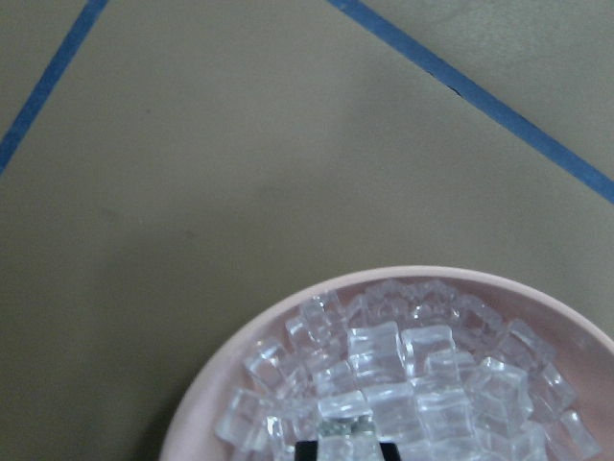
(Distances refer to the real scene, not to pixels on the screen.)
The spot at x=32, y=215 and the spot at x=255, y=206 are 0.132 meters apart.
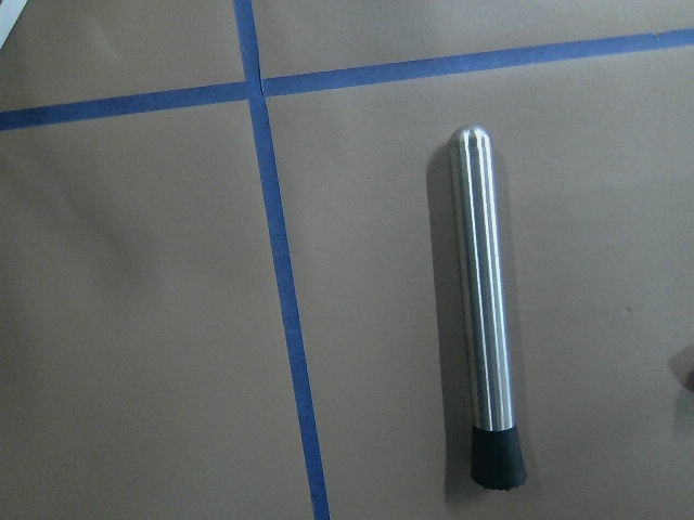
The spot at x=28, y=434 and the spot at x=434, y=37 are 0.327 meters apart.
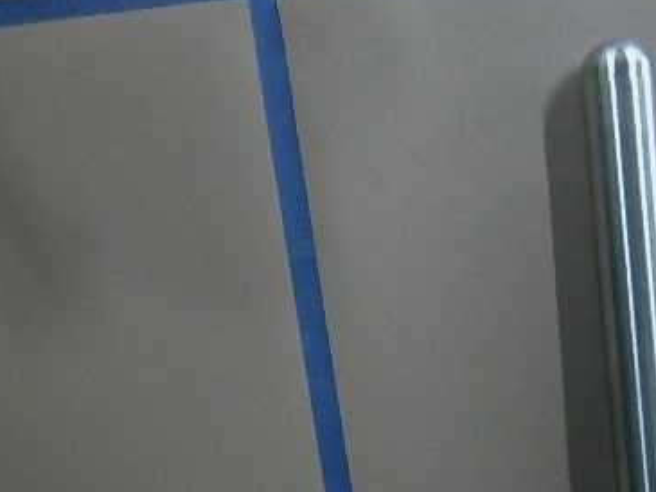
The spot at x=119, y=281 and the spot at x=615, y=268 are 0.169 meters apart.
